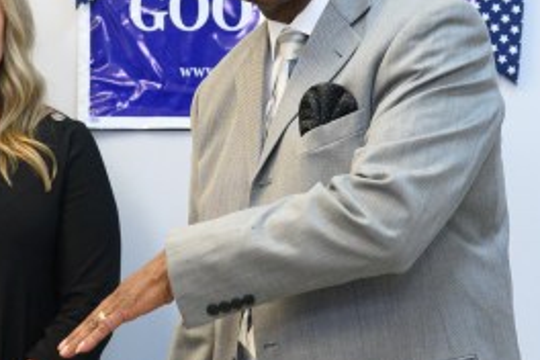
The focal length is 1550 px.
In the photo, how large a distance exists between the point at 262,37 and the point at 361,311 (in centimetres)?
48

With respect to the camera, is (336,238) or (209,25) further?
(209,25)

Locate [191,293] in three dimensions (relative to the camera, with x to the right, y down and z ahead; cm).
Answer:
(-10, 14, 190)

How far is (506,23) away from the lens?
332 centimetres

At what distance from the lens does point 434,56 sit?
1949 mm

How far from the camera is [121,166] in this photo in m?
3.29

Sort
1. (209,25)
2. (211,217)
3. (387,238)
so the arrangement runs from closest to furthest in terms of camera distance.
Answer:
(387,238) < (211,217) < (209,25)

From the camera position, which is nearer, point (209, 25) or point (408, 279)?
point (408, 279)

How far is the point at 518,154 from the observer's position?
3.33 metres

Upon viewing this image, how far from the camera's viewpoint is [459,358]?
192cm

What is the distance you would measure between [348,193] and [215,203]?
1.12 ft

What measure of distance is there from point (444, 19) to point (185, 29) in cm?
139

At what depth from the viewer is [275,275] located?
6.13 feet

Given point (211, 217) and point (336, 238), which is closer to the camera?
point (336, 238)

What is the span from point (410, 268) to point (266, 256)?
7.7 inches

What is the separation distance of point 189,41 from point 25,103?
0.50 metres

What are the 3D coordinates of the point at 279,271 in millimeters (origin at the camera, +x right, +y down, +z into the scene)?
(11, 110, 1867)

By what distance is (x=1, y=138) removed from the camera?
9.44ft

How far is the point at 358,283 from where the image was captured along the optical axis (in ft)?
6.41

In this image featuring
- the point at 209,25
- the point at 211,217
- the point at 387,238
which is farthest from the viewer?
the point at 209,25

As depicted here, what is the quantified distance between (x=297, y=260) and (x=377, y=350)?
0.56ft

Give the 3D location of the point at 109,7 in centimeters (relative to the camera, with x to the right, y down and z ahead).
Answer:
(-34, -37, 329)

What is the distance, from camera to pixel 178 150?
10.8 ft
